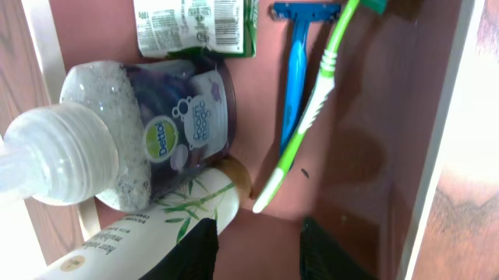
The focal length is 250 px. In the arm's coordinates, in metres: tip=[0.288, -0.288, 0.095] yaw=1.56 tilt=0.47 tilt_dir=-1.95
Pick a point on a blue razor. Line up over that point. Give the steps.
Blue razor: at (304, 12)
Spot straight below the gripper: (310, 151)
Gap right in the image ≈ -0.009 m
Gap up in the image ≈ 0.091 m
Image right, in the arm's axes = (cos(yaw), sin(yaw)) = (cos(1.56), sin(1.56)) = (0.011, 1.000)
Image up, in the arm's axes = (-sin(yaw), cos(yaw)) = (-1.000, 0.011)
Move = gap right × image right + gap up × image up = -0.009 × (0.011, 1.000) + 0.091 × (-1.000, 0.011) = (-0.091, -0.008) m
Goal = tip + move = (0.288, -0.288) + (-0.091, -0.008) = (0.197, -0.296) m
Length of the move = √((-0.091)² + (-0.008)²) = 0.091 m
Lined up before moving (within 0.02 m)? 0.091 ≥ 0.02, so no
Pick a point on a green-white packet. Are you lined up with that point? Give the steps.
Green-white packet: at (184, 26)
Spot straight below the gripper: (310, 151)
Gap right in the image ≈ -0.080 m
Gap up in the image ≈ 0.083 m
Image right, in the arm's axes = (cos(yaw), sin(yaw)) = (cos(1.56), sin(1.56)) = (0.011, 1.000)
Image up, in the arm's axes = (-sin(yaw), cos(yaw)) = (-1.000, 0.011)
Move = gap right × image right + gap up × image up = -0.080 × (0.011, 1.000) + 0.083 × (-1.000, 0.011) = (-0.084, -0.079) m
Goal = tip + move = (0.288, -0.288) + (-0.084, -0.079) = (0.204, -0.367) m
Length of the move = √((-0.084)² + (-0.079)²) = 0.115 m
Lined up (within 0.02 m)? 0.115 ≥ 0.02, so no
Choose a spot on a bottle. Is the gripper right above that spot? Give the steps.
Bottle: at (139, 125)
Spot straight below the gripper: (310, 151)
Gap right in the image ≈ -0.060 m
Gap up in the image ≈ 0.032 m
Image right, in the arm's axes = (cos(yaw), sin(yaw)) = (cos(1.56), sin(1.56)) = (0.011, 1.000)
Image up, in the arm's axes = (-sin(yaw), cos(yaw)) = (-1.000, 0.011)
Move = gap right × image right + gap up × image up = -0.060 × (0.011, 1.000) + 0.032 × (-1.000, 0.011) = (-0.033, -0.060) m
Goal = tip + move = (0.288, -0.288) + (-0.033, -0.060) = (0.255, -0.348) m
Length of the move = √((-0.033)² + (-0.060)²) = 0.068 m
Lined up (within 0.02 m)? 0.068 ≥ 0.02, so no
